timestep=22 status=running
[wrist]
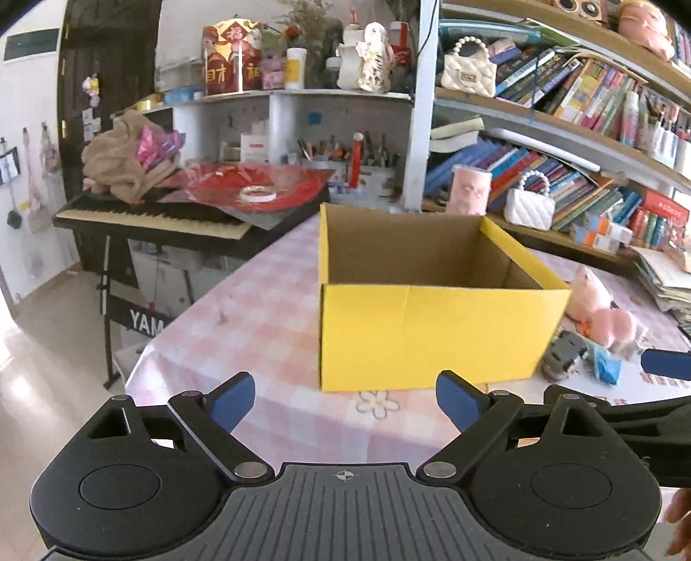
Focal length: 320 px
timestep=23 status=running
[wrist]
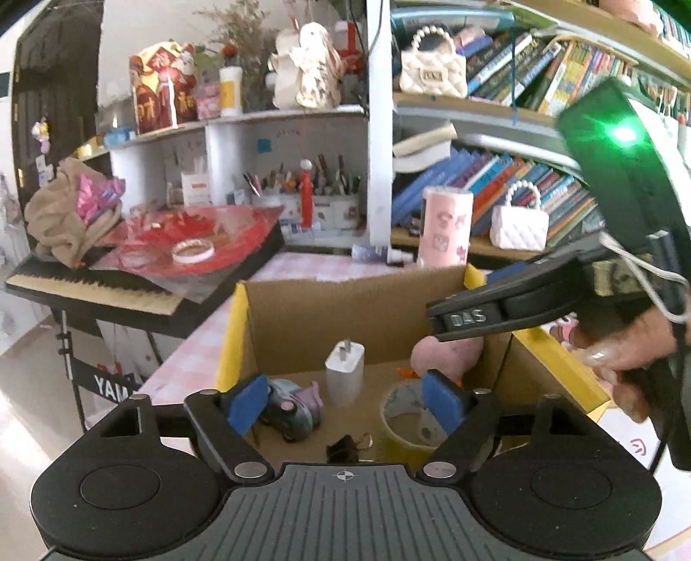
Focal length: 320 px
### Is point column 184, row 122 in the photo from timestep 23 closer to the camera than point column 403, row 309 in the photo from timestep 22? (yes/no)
no

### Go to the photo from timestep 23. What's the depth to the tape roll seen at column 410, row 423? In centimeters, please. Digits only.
27.1

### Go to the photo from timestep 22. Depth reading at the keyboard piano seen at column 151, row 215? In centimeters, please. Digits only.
66.6

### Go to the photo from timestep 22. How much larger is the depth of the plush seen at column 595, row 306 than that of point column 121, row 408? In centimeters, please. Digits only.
30.6

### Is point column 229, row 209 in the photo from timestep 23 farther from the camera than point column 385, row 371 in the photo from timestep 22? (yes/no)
yes

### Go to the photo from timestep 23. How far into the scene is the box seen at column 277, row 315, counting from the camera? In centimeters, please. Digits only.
30.7

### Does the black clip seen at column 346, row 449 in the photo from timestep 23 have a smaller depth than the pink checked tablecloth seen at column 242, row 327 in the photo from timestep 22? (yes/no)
yes

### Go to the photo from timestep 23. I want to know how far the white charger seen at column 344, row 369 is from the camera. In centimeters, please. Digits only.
28.4

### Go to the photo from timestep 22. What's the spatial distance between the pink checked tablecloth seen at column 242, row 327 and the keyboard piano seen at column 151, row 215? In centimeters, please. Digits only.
52.2

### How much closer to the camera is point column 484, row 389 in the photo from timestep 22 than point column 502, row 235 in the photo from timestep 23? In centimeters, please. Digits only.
27.0

